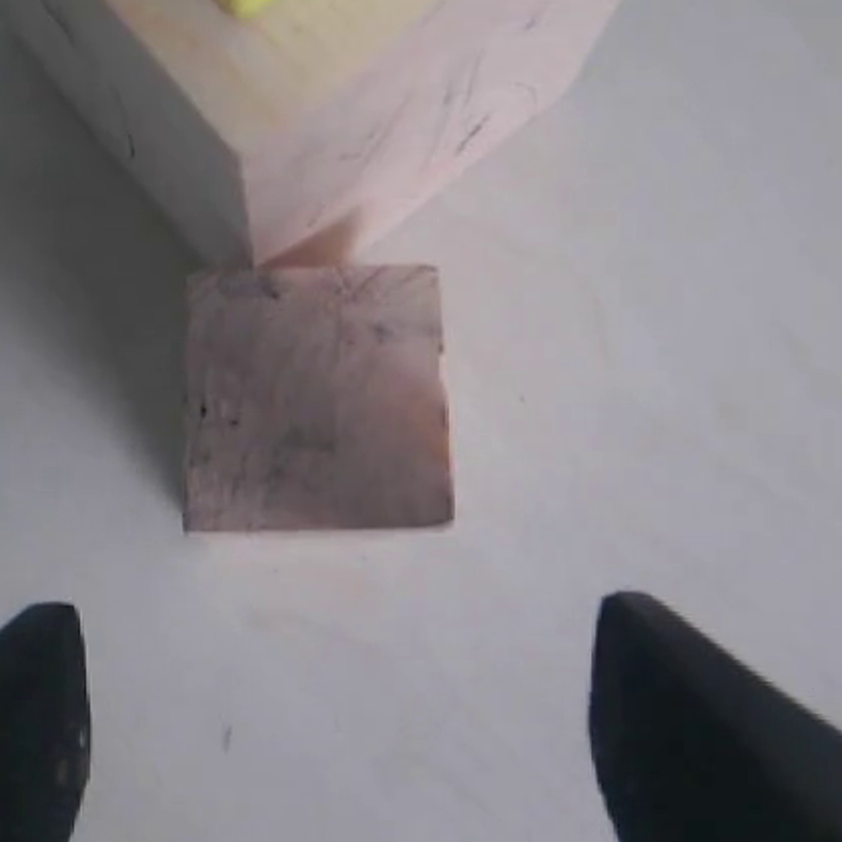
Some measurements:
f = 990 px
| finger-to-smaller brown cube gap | 38 mm. |
